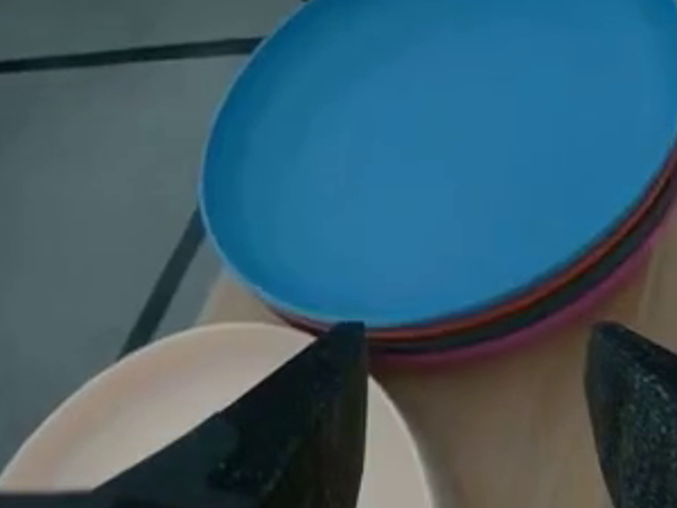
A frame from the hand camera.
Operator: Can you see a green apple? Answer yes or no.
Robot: no
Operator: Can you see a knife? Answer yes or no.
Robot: no
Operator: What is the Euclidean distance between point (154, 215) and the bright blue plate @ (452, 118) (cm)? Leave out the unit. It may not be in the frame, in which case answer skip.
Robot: 167.0
